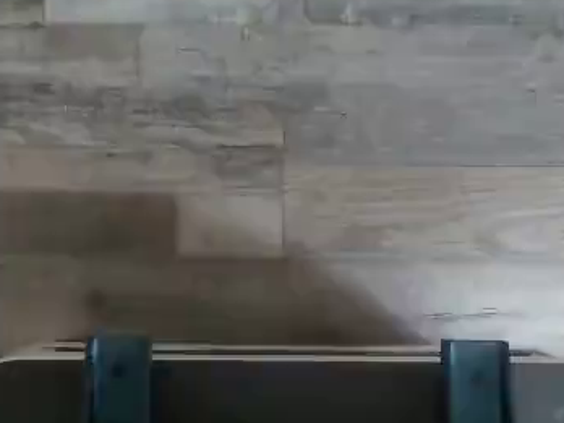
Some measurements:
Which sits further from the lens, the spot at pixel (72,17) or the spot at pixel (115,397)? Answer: The spot at pixel (72,17) is the more distant one.
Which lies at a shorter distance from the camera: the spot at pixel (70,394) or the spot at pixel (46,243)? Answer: The spot at pixel (70,394) is nearer.
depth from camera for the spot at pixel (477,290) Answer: Roughly 0.999 metres from the viewpoint.
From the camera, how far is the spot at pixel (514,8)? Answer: 1.005 metres or so.
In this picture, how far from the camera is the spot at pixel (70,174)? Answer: It's roughly 0.988 metres from the lens.
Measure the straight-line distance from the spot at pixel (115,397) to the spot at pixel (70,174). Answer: Best guess: 0.413 metres.
